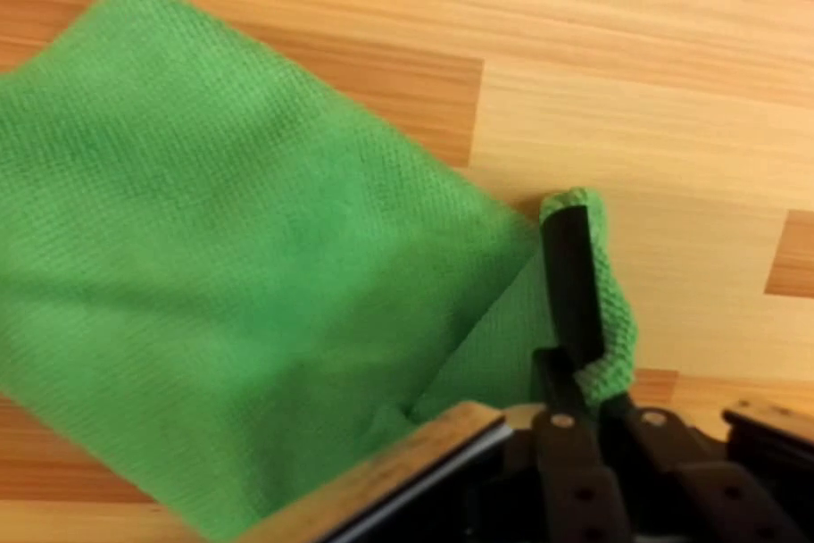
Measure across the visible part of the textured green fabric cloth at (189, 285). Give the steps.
Actual span ≈ 13.1 cm
Endpoints: (80, 445), (326, 86)
Apparent span = √((326 - 80)² + (445 - 86)²) = 435 px
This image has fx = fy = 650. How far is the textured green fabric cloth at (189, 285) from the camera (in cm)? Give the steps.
Distance from the camera = focal length · actual span / apparent span = 650 · 13.1 / 435 = 19.6 cm
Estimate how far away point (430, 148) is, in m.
0.20
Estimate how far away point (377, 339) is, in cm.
20.5
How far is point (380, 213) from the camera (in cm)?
19.4
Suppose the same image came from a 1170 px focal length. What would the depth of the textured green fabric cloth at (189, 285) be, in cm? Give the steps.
Distance from the camera = focal length · actual span / apparent span = 1170 · 13.1 / 435 = 35.2 cm
